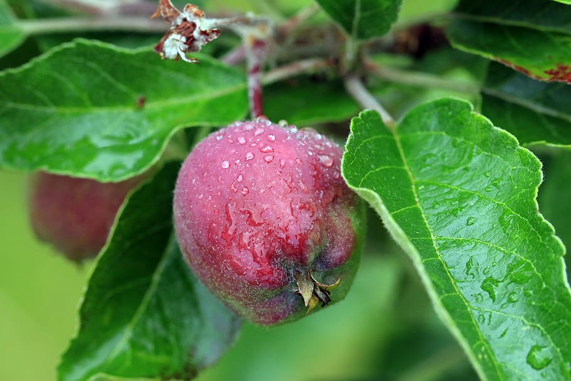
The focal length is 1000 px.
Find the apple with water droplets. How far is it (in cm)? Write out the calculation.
Position in the image: (269, 219)
Opposite edges: (222, 128), (312, 307)
Size in pixels = sqrt((312 - 222)**2 + (307 - 128)**2) = 200 px
Physical size ~ 4.3 cm
Distance = focal length * physical size / size in pixels = 1000 * 4.3 / 200 = 21.5 cm
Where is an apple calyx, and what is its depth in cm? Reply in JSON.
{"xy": [314, 290], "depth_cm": 21.5}
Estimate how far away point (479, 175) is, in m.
0.218
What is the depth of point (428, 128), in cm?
23.7
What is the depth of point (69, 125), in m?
0.259
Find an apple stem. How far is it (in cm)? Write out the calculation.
Position in the image: (255, 73)
Opposite edges: (255, 37), (255, 118)
Size in pixels = 118 - 37 = 81 px
Physical size ~ 2.1 cm
Distance = focal length * physical size / size in pixels = 1000 * 2.1 / 81 = 25.9 cm
